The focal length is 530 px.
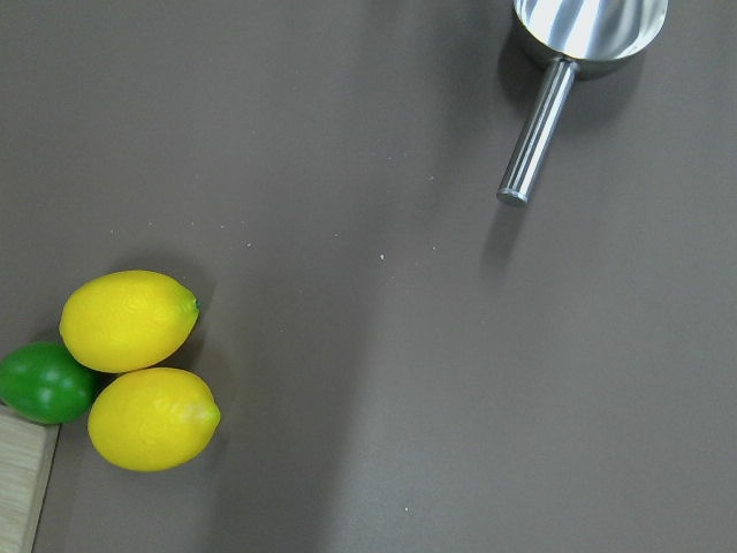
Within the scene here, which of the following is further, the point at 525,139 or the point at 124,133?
the point at 124,133

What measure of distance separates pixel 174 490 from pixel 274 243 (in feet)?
0.629

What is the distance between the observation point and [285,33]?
390mm

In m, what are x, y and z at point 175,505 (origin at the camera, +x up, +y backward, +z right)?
(-0.166, -0.382, -0.140)

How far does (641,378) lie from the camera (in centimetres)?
35.3

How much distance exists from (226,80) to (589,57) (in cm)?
24.9

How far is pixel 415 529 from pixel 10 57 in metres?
0.466

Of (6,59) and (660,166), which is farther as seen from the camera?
(6,59)

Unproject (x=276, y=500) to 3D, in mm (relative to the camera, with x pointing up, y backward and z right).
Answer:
(-159, -375, -65)

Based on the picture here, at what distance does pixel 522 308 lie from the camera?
363 mm

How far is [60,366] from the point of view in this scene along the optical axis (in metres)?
0.354

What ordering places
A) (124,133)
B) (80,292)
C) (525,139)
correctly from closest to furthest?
(525,139)
(80,292)
(124,133)

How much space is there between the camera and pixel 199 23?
0.398m

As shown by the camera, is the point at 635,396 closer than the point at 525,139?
No

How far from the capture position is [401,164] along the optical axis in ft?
1.236

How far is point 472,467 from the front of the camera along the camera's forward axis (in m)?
0.362

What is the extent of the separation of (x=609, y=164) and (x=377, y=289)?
0.180m

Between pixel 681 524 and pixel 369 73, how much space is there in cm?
37.1

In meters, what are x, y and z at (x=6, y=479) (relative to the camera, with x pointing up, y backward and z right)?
(-0.147, -0.380, -0.261)

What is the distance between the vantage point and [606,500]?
1.155ft

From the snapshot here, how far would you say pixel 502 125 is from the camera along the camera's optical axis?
14.58 inches

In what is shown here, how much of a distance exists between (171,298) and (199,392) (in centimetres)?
6.3

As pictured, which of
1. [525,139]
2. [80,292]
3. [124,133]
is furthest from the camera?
[124,133]
